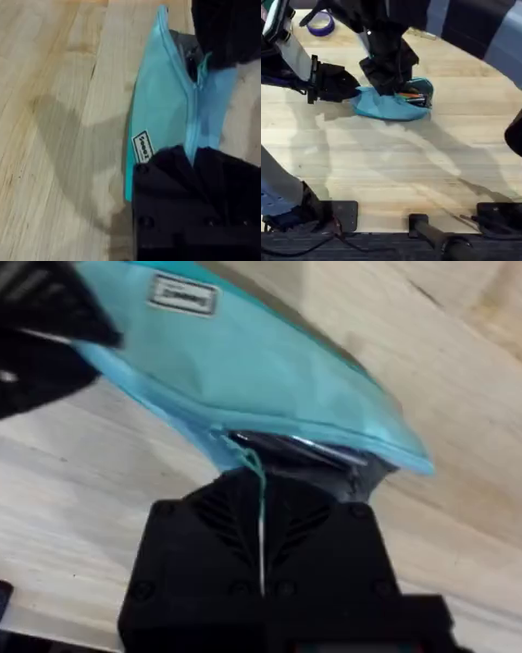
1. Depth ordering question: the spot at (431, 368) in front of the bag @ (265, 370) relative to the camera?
No
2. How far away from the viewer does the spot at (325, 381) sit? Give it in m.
0.216
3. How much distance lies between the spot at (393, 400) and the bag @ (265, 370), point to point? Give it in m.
0.138
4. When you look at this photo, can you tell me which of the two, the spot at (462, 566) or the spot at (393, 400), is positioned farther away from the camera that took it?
spot at (462, 566)
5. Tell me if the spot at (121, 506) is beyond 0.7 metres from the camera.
No
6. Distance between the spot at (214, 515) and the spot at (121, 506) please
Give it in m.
0.185
